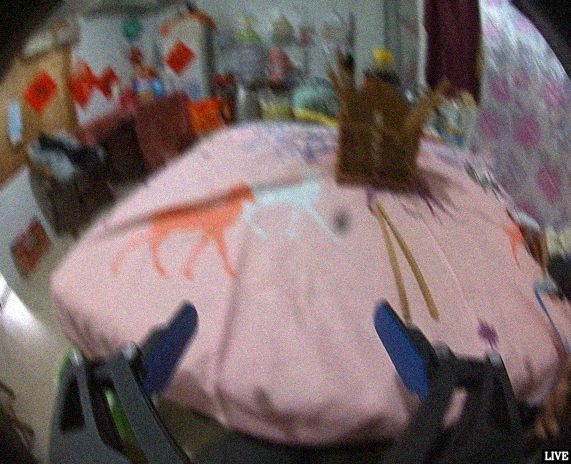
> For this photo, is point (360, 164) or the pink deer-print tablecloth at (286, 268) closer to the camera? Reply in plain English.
Point (360, 164) and the pink deer-print tablecloth at (286, 268) differ in depth, and the closer of them is the pink deer-print tablecloth at (286, 268).
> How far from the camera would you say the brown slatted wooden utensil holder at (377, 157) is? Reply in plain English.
In this image, the depth of the brown slatted wooden utensil holder at (377, 157) is roughly 32.7 centimetres.
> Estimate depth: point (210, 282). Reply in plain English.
Point (210, 282) appears at a camera distance of 21.1 centimetres.
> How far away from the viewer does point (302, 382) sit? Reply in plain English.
Along the camera's viewing axis, point (302, 382) is 13.7 centimetres out.
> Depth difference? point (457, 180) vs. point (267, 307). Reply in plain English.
In this image, point (457, 180) is behind point (267, 307) by roughly 22.6 centimetres.
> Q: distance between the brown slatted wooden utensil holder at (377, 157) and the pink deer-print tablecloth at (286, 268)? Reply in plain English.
The vector from the brown slatted wooden utensil holder at (377, 157) to the pink deer-print tablecloth at (286, 268) has a length of 24.9 centimetres.
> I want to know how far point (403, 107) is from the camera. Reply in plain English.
Point (403, 107) appears at a camera distance of 30.2 centimetres.
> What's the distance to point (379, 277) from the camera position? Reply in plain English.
The distance from the camera to point (379, 277) is 21.3 centimetres.
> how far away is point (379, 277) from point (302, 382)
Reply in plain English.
distance from point (302, 382) to point (379, 277) is roughly 13.2 centimetres
